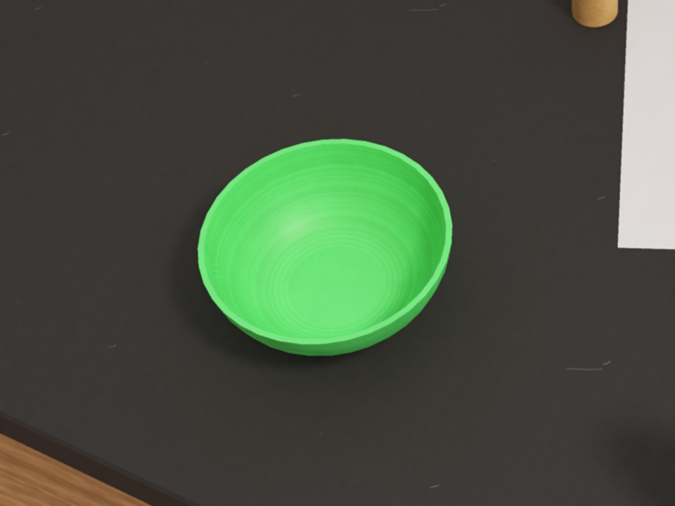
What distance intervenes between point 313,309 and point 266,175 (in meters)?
0.078

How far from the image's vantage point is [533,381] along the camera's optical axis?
80.0cm

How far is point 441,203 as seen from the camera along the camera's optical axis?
0.817 meters

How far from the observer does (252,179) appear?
852 mm

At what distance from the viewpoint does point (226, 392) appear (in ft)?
2.698

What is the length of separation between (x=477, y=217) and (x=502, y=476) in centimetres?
16.2

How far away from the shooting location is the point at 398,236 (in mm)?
855

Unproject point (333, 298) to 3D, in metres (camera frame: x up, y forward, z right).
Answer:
(-0.024, 0.844, -0.002)

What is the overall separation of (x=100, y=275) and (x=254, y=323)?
10.9 centimetres

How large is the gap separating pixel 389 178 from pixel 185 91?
0.555ft

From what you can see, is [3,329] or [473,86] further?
[473,86]

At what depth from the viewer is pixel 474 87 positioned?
92.6 centimetres

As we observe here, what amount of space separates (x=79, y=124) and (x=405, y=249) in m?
0.231

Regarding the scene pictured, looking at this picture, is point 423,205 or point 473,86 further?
point 473,86

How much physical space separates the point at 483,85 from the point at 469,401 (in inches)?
8.52

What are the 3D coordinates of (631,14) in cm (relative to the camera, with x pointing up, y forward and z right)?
(14.3, 94.3, 17.6)

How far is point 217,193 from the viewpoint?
2.968ft

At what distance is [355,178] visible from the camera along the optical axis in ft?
2.830

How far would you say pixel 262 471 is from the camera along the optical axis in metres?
0.791

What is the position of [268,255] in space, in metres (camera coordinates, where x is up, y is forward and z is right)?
(-0.001, 0.861, -0.037)

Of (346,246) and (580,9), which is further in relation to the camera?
(580,9)
